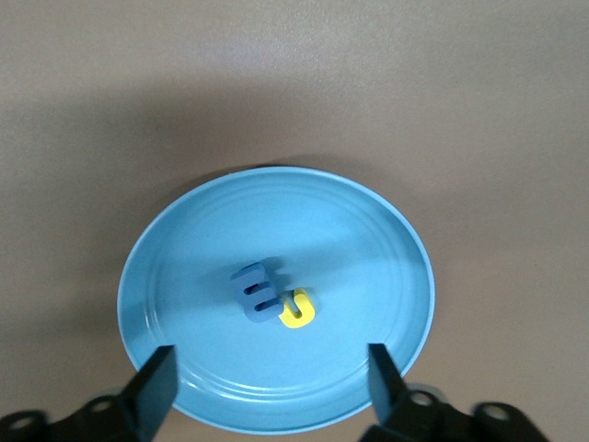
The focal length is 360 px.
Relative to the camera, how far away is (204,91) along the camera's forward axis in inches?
7.72

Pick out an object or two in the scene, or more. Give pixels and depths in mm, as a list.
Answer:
- blue letter (256,292): 222 mm
- yellow letter (296,309): 243 mm

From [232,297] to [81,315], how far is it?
0.103 metres

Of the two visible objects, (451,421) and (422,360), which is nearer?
(451,421)

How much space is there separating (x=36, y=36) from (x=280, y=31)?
0.407ft

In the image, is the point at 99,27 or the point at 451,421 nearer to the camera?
the point at 451,421

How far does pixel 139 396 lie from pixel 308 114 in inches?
6.31

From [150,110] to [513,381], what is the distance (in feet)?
1.124

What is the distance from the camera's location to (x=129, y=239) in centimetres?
22.3

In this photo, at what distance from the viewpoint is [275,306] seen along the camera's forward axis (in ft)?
0.743

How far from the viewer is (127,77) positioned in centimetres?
19.0

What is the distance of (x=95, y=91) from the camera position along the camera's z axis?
0.627ft

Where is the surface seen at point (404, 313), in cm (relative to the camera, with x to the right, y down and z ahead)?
(7.4, 6.2, 24.3)

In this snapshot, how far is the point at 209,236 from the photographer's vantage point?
0.720 feet

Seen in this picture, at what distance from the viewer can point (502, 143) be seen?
8.71 inches

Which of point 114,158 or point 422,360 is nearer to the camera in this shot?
point 114,158

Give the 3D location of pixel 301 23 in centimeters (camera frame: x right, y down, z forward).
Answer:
(0.3, -10.6, 18.8)

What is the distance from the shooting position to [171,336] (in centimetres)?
23.8
